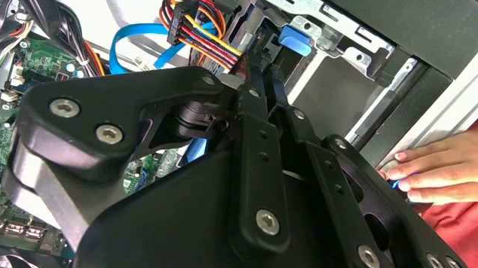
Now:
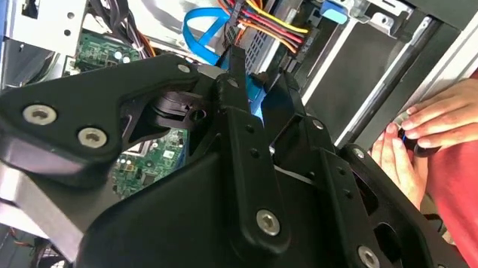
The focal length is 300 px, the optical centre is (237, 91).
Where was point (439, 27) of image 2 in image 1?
[426, 72]
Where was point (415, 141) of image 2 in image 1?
[405, 193]
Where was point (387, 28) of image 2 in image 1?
[363, 67]
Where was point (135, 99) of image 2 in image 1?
on the gripper
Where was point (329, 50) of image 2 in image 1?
[291, 86]
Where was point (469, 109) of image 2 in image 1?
[468, 166]
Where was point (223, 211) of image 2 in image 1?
on the gripper
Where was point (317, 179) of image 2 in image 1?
on the gripper
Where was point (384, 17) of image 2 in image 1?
[359, 53]
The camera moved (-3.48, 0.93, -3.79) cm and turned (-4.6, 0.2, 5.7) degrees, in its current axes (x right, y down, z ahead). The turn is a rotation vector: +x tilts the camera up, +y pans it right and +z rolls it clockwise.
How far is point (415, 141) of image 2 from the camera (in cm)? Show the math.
Same point in image 1: (405, 193)
Lens distortion: small
With the camera's turn undone = (405, 193) rotated by (4.6, -0.2, -5.7) degrees = (408, 150)
Parallax in y = 150 - 141 = 9 px, too small to triangulate
Depth by eye: about 44.9 cm
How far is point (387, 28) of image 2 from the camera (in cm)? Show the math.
Same point in image 1: (363, 67)
Lens distortion: small
With the camera's turn undone = (363, 67) rotated by (4.6, -0.2, -5.7) degrees = (359, 30)
Parallax in x = 359 - 387 = -28 px
Pixels from centre = 359 - 237 = 122 px
Depth = (focal length * move right - pixels from centre * move ahead) / parallax = (300 * (-3.48) - 122 * (-3.79)) / (-28) = (-1044 - (-462.38)) / (-28) = -581.62 / (-28) = 20.8 cm
